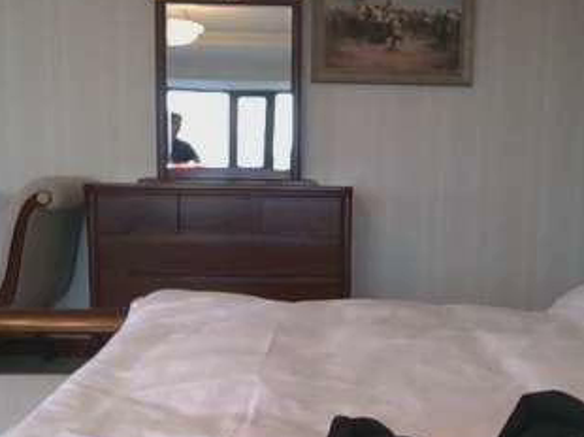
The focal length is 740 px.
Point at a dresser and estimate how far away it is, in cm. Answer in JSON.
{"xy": [274, 240], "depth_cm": 328.0}
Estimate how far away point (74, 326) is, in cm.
179.6
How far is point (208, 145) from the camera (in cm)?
364.3
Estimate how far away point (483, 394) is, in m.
1.03
